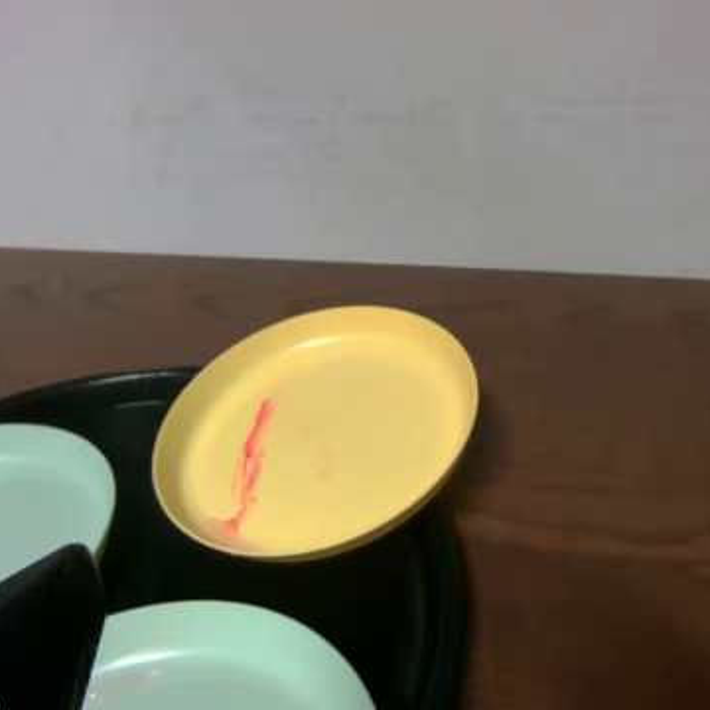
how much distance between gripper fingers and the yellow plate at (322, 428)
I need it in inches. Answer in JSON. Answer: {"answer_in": 11}
